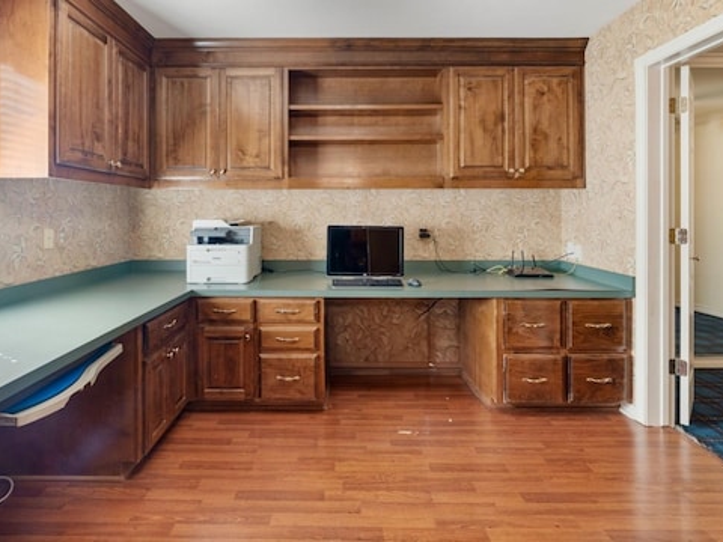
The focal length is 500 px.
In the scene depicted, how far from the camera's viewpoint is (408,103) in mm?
3534

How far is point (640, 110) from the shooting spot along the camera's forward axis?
9.19 feet

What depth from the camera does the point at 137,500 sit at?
6.61 feet

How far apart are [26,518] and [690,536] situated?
2499 millimetres

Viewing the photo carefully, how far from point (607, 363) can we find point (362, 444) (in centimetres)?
151

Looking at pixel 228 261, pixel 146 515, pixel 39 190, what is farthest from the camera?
pixel 228 261

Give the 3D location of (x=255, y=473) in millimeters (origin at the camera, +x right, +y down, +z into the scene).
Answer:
(-488, 925, 2253)

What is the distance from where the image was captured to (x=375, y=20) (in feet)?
9.51

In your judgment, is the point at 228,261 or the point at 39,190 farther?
the point at 228,261

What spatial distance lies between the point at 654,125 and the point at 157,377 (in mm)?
2904

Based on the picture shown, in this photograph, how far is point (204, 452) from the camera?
244 centimetres

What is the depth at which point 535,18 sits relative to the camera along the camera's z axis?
295cm

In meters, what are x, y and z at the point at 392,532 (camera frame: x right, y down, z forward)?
(0.11, 0.97, 1.86)

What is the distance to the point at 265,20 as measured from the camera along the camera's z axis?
113 inches

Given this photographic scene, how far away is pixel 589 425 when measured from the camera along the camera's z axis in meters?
2.86

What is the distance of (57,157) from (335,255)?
168 centimetres

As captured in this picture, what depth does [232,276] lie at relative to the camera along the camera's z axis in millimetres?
2961

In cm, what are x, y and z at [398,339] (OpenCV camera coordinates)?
(27, 51, 370)

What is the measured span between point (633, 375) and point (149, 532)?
103 inches

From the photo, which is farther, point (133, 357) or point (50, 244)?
point (50, 244)

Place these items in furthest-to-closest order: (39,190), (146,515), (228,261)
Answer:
(228,261), (39,190), (146,515)

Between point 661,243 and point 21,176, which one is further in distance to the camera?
point 661,243

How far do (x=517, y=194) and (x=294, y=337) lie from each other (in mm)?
1949
